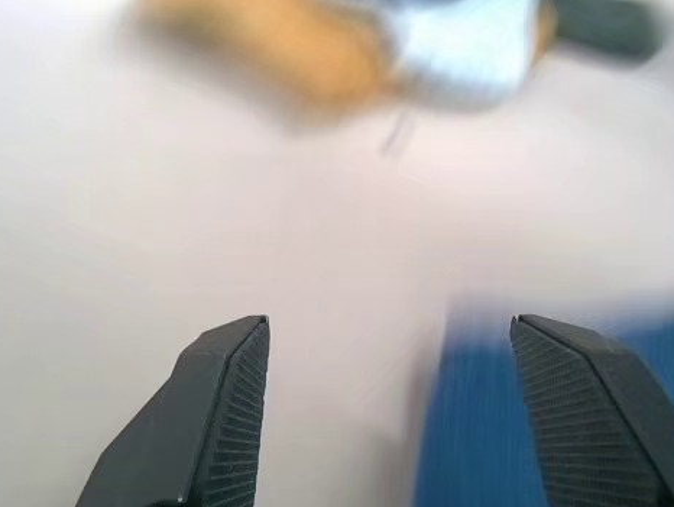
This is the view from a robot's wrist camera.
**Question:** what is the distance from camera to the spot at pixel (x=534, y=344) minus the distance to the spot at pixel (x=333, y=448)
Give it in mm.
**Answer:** approximately -20 millimeters

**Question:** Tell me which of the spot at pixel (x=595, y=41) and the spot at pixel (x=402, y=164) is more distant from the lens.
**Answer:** the spot at pixel (x=595, y=41)

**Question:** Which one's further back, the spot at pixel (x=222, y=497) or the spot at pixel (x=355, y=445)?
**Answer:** the spot at pixel (x=355, y=445)

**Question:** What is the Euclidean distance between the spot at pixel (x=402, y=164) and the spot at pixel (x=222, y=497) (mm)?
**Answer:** approximately 140 millimeters

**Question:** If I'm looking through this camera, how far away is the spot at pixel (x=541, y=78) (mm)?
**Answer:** approximately 240 millimeters

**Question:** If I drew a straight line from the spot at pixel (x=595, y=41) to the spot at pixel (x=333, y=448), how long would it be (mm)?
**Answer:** approximately 240 millimeters

